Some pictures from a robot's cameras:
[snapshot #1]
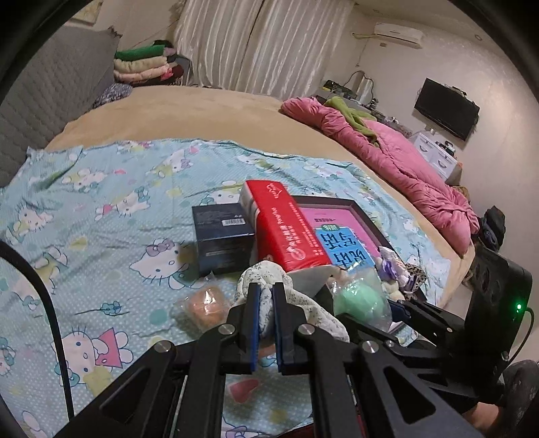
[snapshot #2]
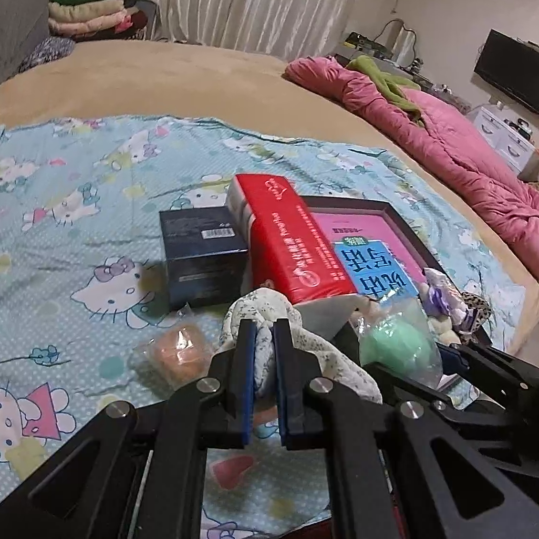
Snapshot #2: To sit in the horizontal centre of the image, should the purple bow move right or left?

right

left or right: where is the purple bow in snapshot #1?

left

